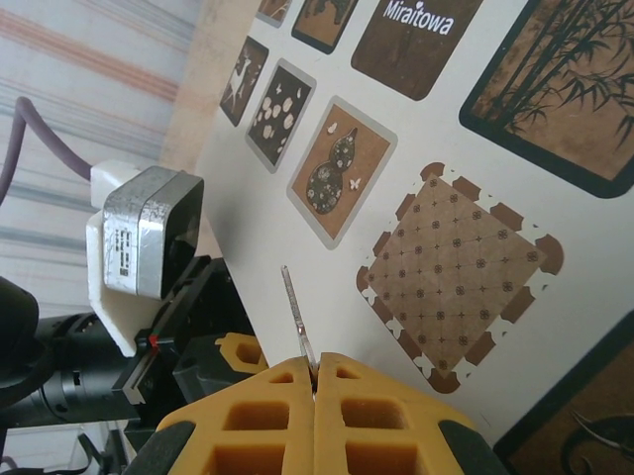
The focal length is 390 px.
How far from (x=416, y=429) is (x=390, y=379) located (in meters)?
0.016

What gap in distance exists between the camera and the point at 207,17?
570mm

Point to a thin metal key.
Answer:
(295, 309)

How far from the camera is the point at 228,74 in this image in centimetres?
45.6

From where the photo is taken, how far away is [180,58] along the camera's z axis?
67.7 cm

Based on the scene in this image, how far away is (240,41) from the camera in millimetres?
447

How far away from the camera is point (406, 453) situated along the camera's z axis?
0.060m

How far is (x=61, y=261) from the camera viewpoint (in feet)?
2.125

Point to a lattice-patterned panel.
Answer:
(455,281)

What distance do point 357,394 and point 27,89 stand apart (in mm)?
704

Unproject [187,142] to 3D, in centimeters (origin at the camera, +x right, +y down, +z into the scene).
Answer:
(-17.2, -12.6, 52.8)

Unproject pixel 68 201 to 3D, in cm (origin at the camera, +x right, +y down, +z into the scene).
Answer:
(-40.2, -5.5, 63.3)

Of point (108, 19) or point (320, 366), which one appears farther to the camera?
point (108, 19)

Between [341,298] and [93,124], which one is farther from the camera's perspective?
[93,124]

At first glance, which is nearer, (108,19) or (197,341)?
(197,341)

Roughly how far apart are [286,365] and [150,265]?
90 mm

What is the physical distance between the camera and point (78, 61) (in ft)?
1.958

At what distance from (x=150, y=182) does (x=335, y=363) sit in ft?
0.364

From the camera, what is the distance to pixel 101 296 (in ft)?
0.516
